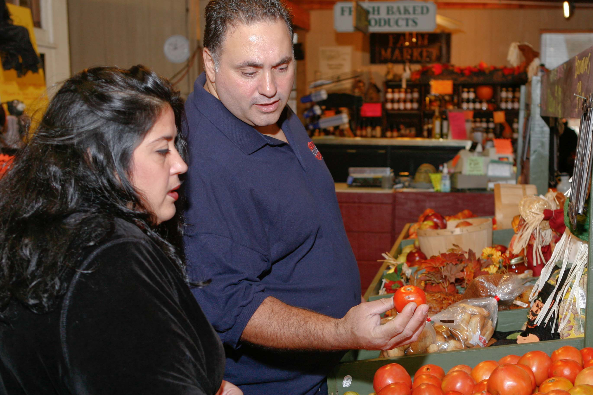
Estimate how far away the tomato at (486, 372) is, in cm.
131.6
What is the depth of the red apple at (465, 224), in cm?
291.2
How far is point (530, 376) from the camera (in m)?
1.222
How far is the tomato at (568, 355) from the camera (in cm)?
129.9
